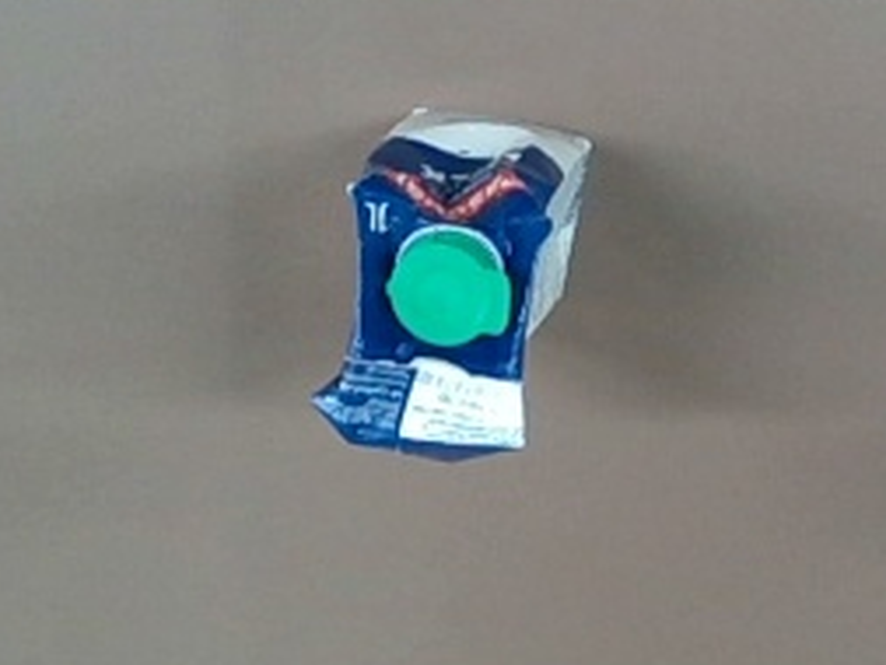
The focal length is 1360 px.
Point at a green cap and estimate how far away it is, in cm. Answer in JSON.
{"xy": [446, 285], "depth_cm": 38.0}
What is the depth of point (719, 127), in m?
0.562
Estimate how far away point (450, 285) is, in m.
0.379
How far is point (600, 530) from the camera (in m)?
0.605
